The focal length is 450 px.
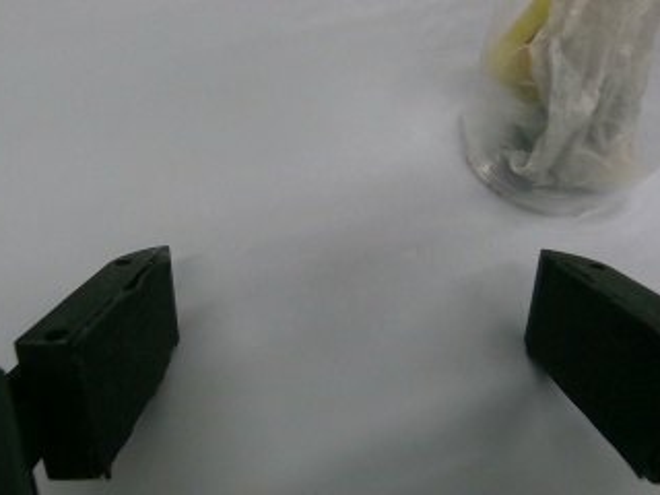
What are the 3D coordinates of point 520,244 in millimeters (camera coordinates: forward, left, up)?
(117, -49, 1)

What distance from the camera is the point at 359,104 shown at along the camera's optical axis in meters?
0.138

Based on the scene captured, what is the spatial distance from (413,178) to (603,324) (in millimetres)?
64

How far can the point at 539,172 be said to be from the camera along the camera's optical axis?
0.374 feet

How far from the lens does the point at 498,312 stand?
0.353ft

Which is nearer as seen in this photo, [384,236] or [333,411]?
[333,411]

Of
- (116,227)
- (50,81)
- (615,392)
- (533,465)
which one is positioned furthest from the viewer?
(50,81)

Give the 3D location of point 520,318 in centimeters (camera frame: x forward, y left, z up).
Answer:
(10.7, -4.5, -1.7)

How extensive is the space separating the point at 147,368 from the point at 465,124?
10.9 centimetres

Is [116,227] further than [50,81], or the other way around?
[50,81]

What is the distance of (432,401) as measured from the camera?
9.7cm

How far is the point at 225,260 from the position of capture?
111mm

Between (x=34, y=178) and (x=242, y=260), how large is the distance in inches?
2.58

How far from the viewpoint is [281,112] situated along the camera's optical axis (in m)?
0.135

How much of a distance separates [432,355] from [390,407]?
1.5 cm

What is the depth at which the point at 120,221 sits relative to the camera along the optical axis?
11.5cm

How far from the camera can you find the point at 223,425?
0.305 feet
